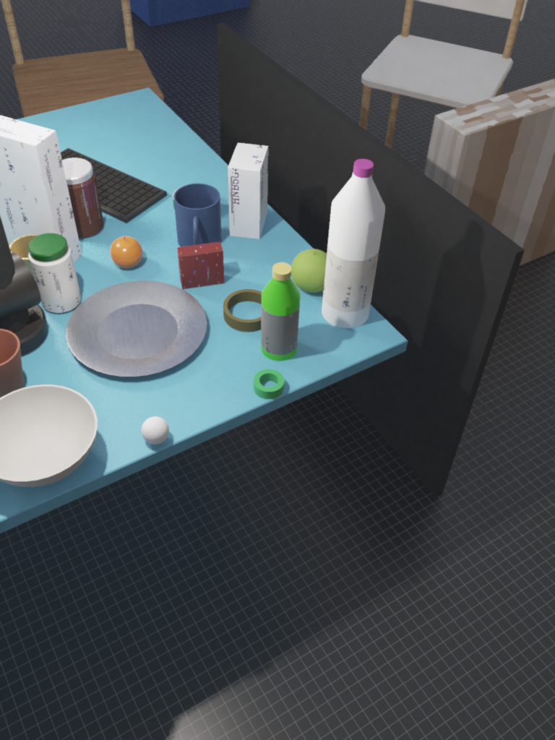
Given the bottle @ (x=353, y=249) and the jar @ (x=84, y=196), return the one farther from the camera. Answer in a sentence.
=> It would be the jar.
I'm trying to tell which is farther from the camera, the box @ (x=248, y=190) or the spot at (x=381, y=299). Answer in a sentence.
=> The spot at (x=381, y=299) is deeper.
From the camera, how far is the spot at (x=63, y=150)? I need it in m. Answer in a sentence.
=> The depth is 1.71 m.
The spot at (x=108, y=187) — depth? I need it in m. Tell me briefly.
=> Roughly 1.60 m from the viewpoint.
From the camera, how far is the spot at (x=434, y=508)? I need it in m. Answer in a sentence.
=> I'd say 1.86 m.
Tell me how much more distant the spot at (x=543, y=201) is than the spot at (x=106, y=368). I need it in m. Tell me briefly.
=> 1.11 m more distance.
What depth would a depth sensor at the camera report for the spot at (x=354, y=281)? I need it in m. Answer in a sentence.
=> The camera is 1.26 m from the spot at (x=354, y=281).
